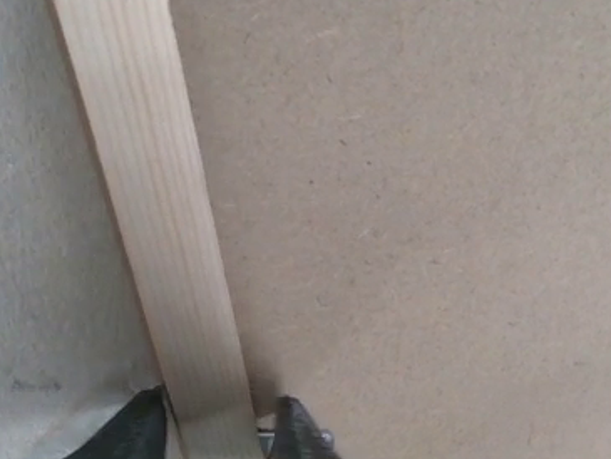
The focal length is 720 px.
camera-to-spot at pixel (280, 170) distance: 13.2 centimeters.
depth at the spot at pixel (128, 141): 11.9 centimeters.
the spot at pixel (97, 314) depth (from camera): 13.7 centimeters.
the spot at pixel (56, 330) z distance from camera: 13.4 centimeters.
